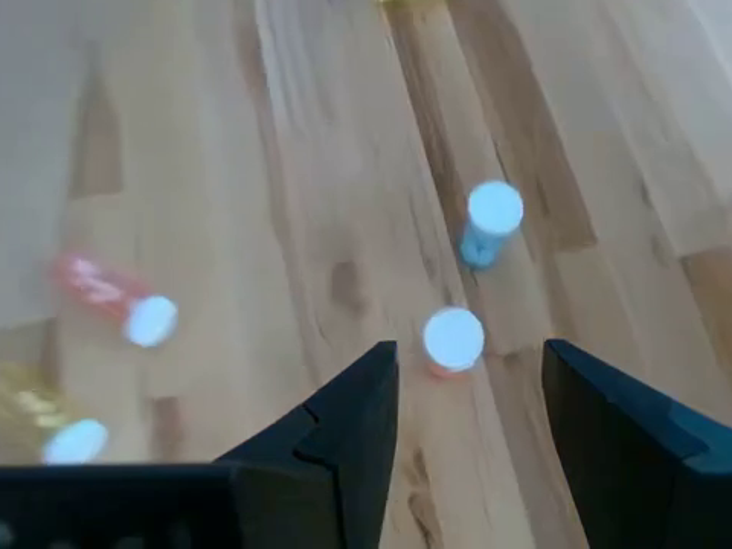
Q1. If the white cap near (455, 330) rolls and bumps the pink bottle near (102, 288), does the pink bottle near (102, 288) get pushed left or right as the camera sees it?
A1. Left.

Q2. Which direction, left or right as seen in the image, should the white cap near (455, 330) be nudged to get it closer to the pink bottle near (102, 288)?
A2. Left.

